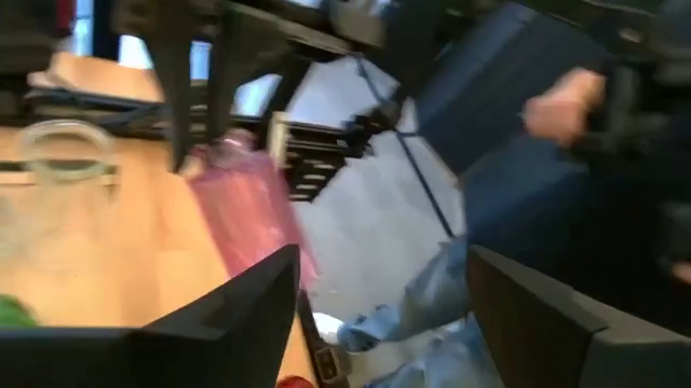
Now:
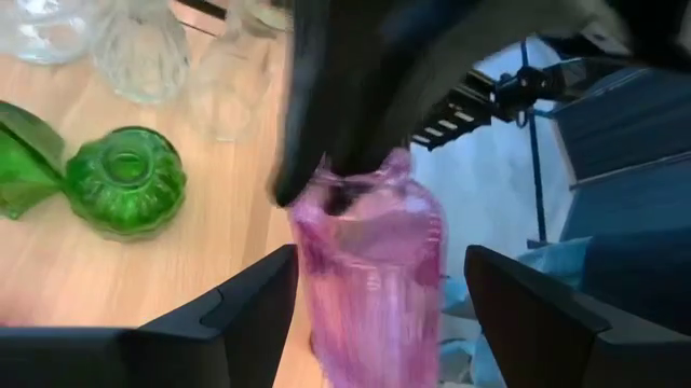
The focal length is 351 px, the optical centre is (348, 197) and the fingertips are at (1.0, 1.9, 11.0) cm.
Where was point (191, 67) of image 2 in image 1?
[21, 224]
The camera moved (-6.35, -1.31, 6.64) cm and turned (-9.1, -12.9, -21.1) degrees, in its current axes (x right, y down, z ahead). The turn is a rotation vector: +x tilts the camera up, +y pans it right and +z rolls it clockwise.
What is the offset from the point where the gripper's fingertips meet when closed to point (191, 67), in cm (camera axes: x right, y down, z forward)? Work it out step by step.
In image 1: (21, 224)
Lens distortion: small, but there's too little parallax to triangulate reliably
Estimated depth ≈ 28.3 cm
Right of the camera ≈ -12.8 cm
Down from the camera ≈ -10.7 cm
From the fingertips = (right, down, depth) − fingertips = (-12.8, -10.7, 28.3) − (1.0, 1.9, 11.0) = (-13.8, -12.6, 17.3) cm
Between the fingers? no
